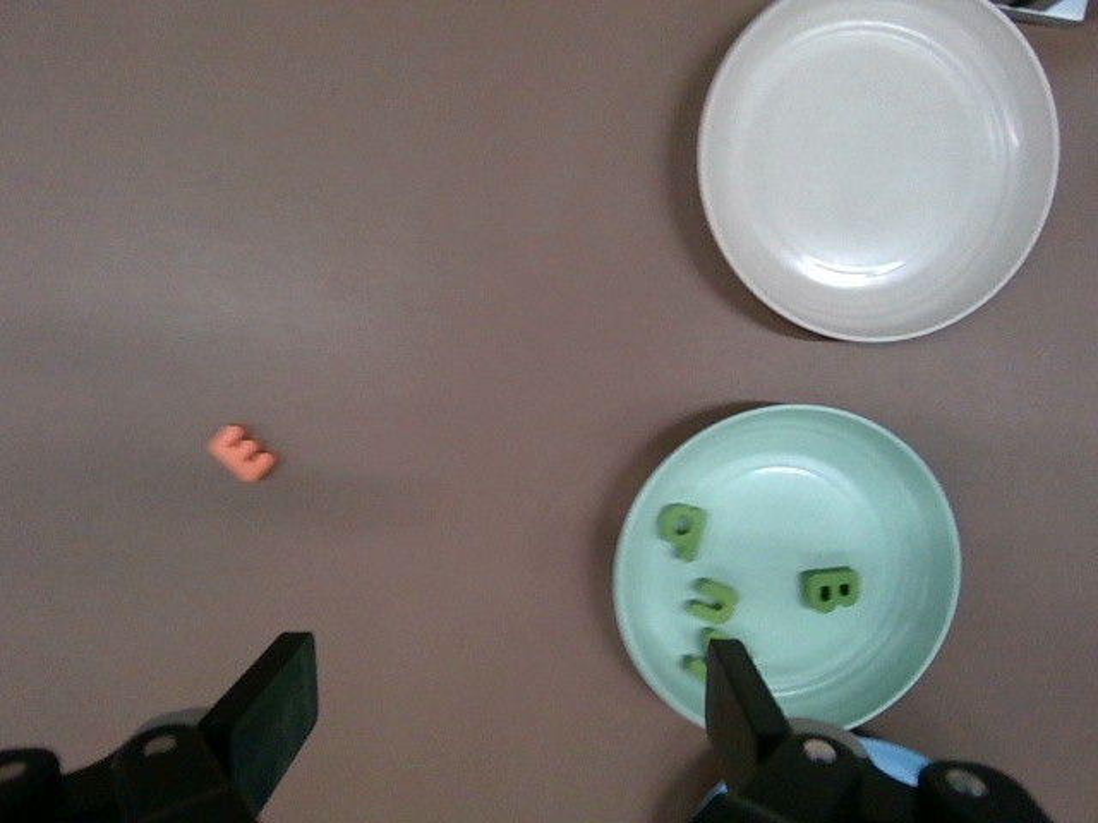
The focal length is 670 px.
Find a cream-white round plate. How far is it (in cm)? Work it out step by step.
Pixel: (879, 141)
Endpoints: (699, 170), (1055, 170)
Apparent span = 1055 - 699 = 356 px
Actual span ~ 20.2 cm
Depth = focal length * actual span / apparent span = 670 * 20.2 / 356 = 38.0 cm
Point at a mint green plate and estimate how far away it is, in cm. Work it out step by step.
Pixel: (802, 489)
Endpoints: (617, 559), (959, 571)
Apparent span = sqrt((959 - 617)**2 + (571 - 559)**2) = 342 px
Actual span ~ 19.5 cm
Depth = focal length * actual span / apparent span = 670 * 19.5 / 342 = 38.2 cm
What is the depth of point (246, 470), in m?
0.378
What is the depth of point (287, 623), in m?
0.394
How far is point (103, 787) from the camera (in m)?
0.100
